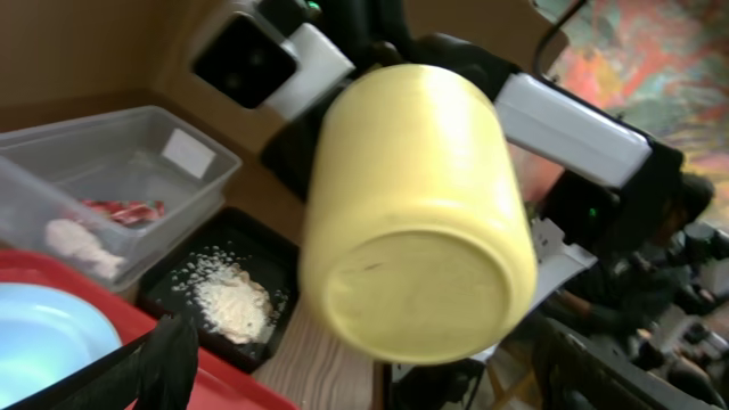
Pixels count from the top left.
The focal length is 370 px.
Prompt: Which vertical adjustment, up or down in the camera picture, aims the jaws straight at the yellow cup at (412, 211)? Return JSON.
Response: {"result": "up"}

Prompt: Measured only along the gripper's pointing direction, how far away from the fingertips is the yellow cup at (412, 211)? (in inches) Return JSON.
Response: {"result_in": 0.4}

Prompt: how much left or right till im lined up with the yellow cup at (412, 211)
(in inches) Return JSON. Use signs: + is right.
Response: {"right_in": 0.5}

